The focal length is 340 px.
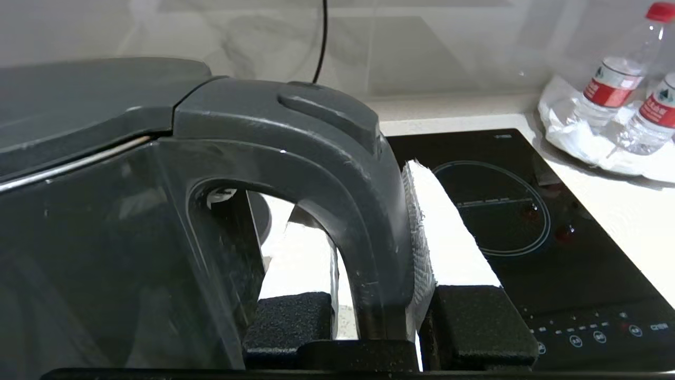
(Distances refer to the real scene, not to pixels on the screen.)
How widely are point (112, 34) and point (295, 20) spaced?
254mm

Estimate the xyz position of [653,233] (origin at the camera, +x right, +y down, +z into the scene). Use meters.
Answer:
(0.468, 0.057, 0.511)

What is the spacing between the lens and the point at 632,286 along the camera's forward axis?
411mm

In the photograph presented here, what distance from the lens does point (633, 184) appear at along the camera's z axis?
23.08 inches

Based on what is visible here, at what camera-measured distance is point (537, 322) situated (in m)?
0.381

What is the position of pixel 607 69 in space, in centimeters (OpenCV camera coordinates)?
(38.9, -18.4, 49.7)

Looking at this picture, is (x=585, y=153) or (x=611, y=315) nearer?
(x=611, y=315)

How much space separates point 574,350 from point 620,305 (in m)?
0.093

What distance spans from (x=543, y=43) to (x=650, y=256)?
39.9cm

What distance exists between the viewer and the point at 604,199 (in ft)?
1.830

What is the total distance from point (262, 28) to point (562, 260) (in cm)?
52.5

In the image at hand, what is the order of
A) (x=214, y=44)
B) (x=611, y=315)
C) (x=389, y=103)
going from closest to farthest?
(x=611, y=315), (x=214, y=44), (x=389, y=103)

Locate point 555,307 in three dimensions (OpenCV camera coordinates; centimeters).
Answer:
(24.6, 13.0, 39.3)

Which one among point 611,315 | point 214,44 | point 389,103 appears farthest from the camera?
point 389,103

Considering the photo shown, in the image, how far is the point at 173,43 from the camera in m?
0.490

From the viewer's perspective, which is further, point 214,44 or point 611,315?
point 214,44

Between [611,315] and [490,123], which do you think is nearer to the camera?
[611,315]

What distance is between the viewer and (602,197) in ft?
1.843

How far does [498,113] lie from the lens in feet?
2.283

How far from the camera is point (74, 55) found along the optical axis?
471mm

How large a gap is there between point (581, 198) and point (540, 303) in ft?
0.838

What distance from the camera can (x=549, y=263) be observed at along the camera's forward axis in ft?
1.427

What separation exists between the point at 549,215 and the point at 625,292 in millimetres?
128
